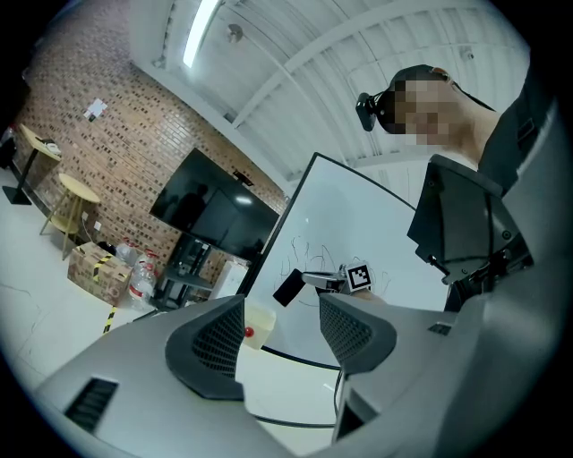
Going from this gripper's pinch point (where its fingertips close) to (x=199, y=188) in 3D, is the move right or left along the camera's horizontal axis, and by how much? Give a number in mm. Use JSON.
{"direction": "left", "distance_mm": 794}

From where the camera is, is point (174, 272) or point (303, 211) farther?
point (174, 272)

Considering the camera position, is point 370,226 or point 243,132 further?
point 243,132

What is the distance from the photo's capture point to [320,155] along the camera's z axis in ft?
2.111

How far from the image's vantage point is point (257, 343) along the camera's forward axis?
12.10 inches

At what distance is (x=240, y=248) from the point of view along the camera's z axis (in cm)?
150.1

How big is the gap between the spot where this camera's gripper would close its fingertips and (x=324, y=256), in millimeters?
423

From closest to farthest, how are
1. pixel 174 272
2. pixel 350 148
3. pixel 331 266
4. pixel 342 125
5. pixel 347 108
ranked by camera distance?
pixel 331 266
pixel 174 272
pixel 347 108
pixel 342 125
pixel 350 148

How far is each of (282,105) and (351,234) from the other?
195.2 centimetres

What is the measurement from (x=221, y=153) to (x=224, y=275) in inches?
71.83

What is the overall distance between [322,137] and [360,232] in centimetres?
178.3

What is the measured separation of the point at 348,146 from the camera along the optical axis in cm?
165.2

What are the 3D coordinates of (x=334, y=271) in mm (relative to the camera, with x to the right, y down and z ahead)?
(193, 174, 488)

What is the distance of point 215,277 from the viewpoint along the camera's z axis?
74.20 inches

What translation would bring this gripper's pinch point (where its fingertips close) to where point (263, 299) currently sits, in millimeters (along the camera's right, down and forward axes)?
(-81, 206, 334)

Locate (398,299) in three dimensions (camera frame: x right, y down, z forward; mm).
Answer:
(532, 339, 470)

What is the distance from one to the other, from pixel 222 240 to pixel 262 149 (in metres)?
2.026

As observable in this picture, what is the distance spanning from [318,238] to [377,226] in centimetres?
30.3

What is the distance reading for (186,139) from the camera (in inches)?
57.44

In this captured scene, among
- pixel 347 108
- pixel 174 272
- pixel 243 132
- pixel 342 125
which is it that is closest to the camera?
pixel 174 272

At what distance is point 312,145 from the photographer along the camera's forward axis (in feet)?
6.337

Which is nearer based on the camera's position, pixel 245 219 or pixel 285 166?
pixel 245 219

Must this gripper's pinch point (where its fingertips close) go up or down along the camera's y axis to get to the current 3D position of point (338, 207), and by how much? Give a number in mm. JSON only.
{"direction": "up", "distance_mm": 139}

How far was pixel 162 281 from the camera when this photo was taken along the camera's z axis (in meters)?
1.002

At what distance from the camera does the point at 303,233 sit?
52.3cm

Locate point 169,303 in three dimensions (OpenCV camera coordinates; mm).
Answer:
(-1277, 865, 1113)

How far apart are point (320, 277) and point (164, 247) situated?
6.574 feet
